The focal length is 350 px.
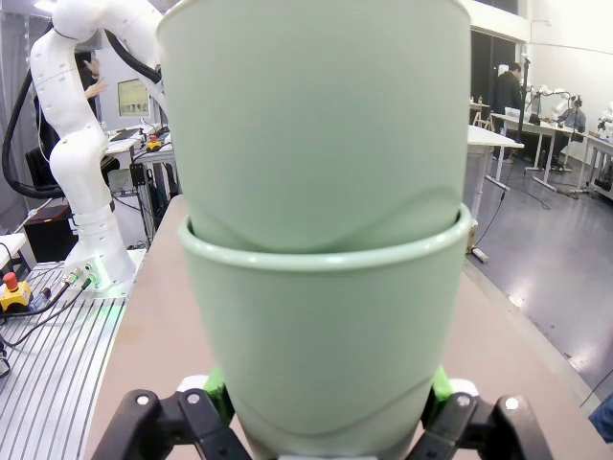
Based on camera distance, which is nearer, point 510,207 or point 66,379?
point 66,379

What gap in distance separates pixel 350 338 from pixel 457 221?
0.119 ft

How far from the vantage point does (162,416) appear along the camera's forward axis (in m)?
0.084

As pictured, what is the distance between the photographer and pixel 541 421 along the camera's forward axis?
30.7 cm

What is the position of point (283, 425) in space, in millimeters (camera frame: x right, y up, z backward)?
(-7, -52, -87)

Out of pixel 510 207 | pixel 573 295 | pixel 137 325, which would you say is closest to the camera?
pixel 137 325

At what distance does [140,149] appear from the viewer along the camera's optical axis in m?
2.243

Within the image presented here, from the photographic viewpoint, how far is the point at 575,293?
6.179 feet

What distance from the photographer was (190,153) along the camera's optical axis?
0.067 m

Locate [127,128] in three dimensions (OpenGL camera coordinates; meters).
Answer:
(-1.671, 1.051, -2.781)

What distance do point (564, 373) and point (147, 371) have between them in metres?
1.891

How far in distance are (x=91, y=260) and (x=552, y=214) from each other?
398.4cm

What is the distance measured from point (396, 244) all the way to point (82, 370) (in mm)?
722

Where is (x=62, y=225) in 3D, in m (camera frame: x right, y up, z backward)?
(-1.593, 0.104, -1.841)

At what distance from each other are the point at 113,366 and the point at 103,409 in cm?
7.6

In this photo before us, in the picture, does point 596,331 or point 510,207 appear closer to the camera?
point 596,331

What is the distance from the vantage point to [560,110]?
3.861 m

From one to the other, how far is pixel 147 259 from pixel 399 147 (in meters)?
0.695

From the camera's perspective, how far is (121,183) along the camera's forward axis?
2304 millimetres

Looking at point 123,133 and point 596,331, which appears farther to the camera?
point 123,133

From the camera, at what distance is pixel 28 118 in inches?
127.49

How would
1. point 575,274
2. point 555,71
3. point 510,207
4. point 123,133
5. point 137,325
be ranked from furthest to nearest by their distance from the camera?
point 555,71 > point 510,207 > point 123,133 > point 575,274 > point 137,325

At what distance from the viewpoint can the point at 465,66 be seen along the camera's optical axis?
61 millimetres
